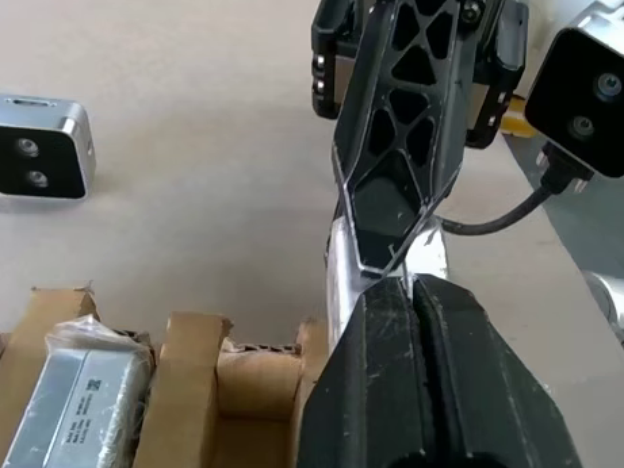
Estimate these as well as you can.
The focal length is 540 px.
How far is point (x=39, y=219) from me, looking through this camera?
Answer: 234 mm
Of the two, point (x=276, y=463) and point (x=76, y=160), which one is farther back?
Answer: Point (x=76, y=160)
What's the z-distance of point (x=16, y=117) from the camera?
Answer: 221 mm
Let me check the distance from point (x=39, y=219) to point (x=222, y=414).
Answer: 122 mm
